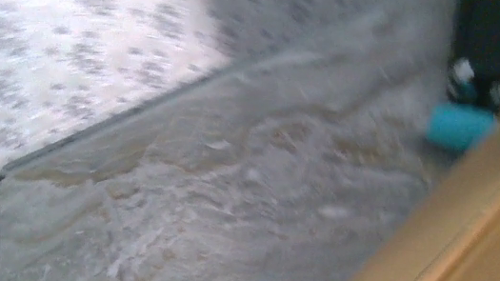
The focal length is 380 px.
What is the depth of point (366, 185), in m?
0.43
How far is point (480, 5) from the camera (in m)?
0.41
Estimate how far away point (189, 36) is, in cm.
50.1
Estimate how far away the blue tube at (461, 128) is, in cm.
38.8
